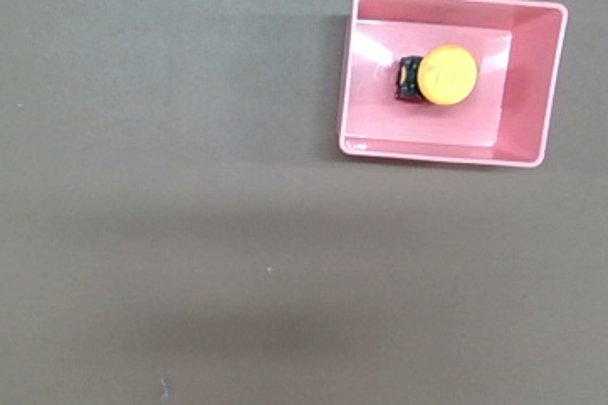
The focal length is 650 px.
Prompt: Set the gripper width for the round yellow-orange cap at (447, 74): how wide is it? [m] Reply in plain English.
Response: My estimate is 0.038 m.

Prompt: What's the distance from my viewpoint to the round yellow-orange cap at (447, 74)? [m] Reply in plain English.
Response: 0.429 m from the camera.

